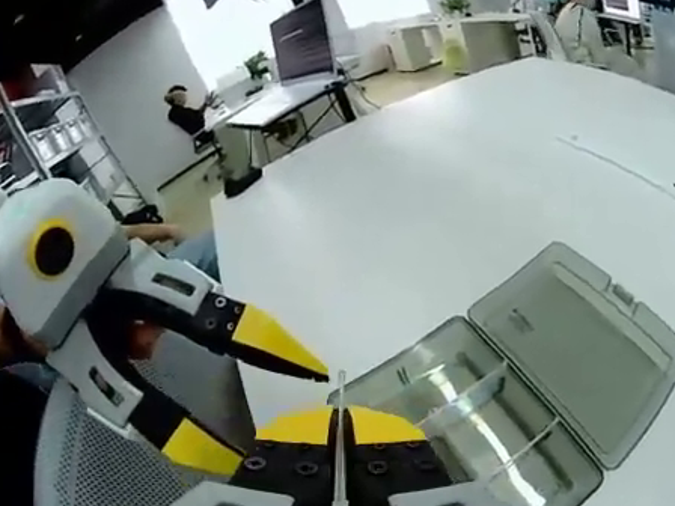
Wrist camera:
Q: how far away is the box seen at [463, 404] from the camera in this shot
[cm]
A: ~18.1 cm
